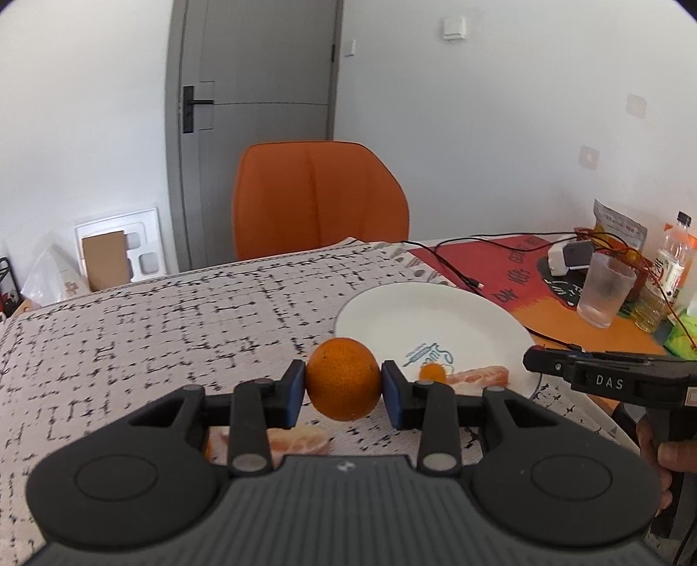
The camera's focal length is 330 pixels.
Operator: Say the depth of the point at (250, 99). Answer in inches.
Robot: The point at (250, 99) sits about 53.5 in away.
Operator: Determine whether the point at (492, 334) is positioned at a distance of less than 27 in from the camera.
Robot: yep
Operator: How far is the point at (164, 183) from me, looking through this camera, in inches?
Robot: 53.3 in.
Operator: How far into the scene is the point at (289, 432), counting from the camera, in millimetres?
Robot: The point at (289, 432) sits about 224 mm away.
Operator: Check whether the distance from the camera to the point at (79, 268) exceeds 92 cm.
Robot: yep
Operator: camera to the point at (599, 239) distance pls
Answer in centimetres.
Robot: Roughly 53.0 cm.
